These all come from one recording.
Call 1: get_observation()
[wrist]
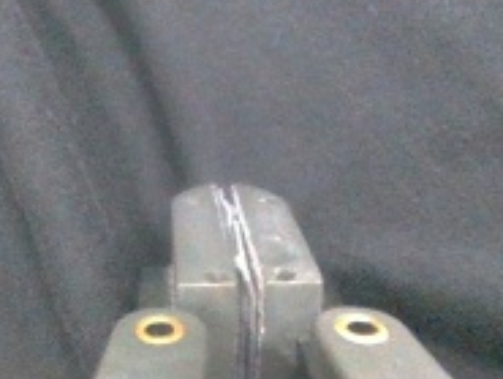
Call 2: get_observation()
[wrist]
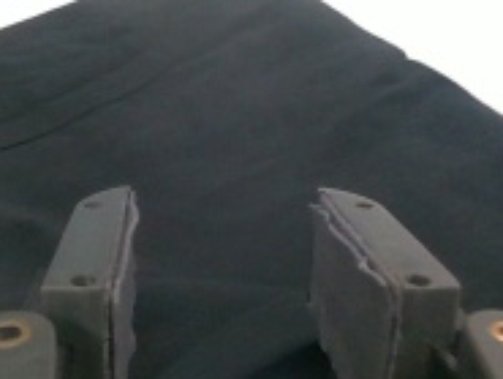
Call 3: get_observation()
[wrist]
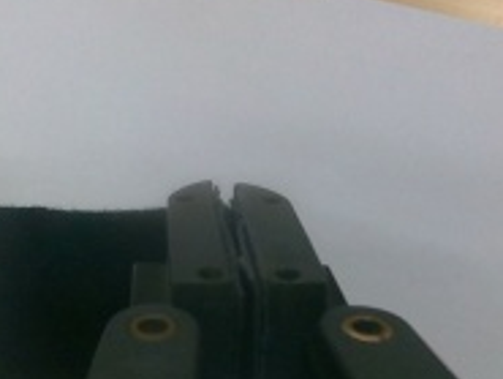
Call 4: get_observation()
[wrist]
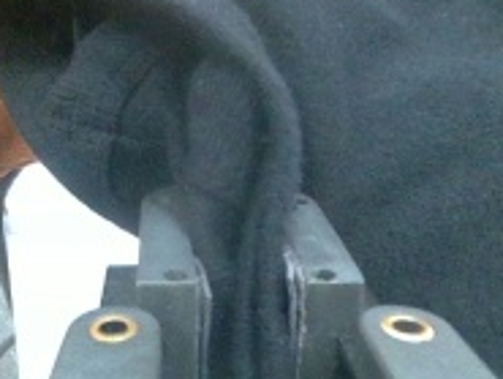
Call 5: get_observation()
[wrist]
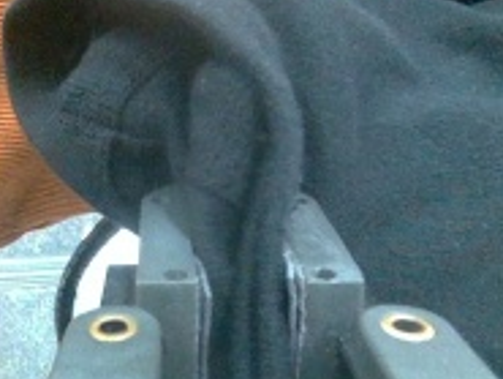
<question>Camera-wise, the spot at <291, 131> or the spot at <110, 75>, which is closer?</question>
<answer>The spot at <291, 131>, by the look of it.</answer>
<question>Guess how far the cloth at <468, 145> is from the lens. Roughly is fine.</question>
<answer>Somewhere near 15 centimetres.</answer>
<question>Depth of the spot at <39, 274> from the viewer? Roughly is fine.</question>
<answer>Around 127 centimetres.</answer>
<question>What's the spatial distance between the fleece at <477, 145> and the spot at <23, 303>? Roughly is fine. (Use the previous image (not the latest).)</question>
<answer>It's about 23 centimetres.</answer>
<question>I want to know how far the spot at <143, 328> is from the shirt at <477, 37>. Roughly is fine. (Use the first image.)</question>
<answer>Roughly 13 centimetres.</answer>
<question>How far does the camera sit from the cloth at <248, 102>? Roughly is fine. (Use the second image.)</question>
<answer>Roughly 28 centimetres.</answer>
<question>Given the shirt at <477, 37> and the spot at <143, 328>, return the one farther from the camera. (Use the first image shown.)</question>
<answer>The shirt at <477, 37> is farther.</answer>
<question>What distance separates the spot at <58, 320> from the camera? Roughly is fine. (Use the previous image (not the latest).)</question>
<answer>About 28 centimetres from the camera.</answer>
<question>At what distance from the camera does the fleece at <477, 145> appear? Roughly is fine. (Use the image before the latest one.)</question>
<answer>Its depth is about 14 centimetres.</answer>
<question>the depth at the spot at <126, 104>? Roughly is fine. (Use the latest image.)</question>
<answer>12 centimetres or so.</answer>
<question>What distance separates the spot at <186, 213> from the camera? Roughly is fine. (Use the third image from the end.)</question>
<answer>It's about 10 centimetres away.</answer>
